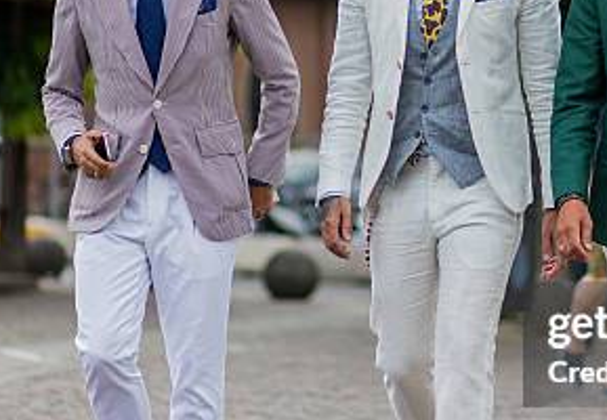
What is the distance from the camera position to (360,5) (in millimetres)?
6320

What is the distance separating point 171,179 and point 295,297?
14.4 m

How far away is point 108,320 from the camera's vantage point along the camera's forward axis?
6145 mm

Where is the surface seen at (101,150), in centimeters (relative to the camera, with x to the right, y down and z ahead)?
(-57, -17, 621)

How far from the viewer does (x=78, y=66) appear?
6.52 metres

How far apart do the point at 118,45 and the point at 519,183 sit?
4.02 feet

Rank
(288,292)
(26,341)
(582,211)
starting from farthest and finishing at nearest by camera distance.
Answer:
(288,292), (26,341), (582,211)

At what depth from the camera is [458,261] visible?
20.0 feet

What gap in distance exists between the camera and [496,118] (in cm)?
611

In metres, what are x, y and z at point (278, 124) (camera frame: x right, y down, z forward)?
(-0.07, -0.25, 6.46)

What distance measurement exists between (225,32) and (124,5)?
31cm

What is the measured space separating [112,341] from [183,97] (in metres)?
0.73

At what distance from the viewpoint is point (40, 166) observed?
122 ft

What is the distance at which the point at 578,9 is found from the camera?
20.2 feet

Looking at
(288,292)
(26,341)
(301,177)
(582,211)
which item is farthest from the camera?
(301,177)

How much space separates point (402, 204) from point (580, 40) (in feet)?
2.26

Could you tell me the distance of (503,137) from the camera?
6.12 metres

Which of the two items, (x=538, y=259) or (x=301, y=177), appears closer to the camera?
(x=538, y=259)

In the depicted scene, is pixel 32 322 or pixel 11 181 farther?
pixel 11 181

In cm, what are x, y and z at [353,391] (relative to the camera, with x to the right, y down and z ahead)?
(27, 97, 1162)

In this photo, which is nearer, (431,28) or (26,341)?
(431,28)

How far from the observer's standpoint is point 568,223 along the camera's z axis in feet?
19.7

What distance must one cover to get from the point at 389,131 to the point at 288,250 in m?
14.4
